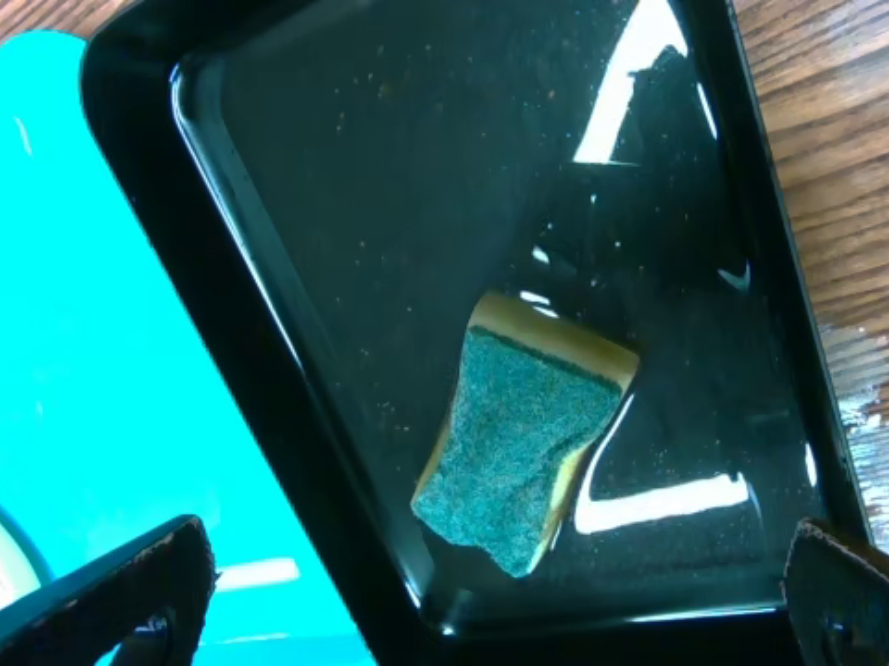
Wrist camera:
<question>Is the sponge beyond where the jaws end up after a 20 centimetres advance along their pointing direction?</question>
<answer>nope</answer>
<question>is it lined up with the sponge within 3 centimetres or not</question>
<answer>nope</answer>
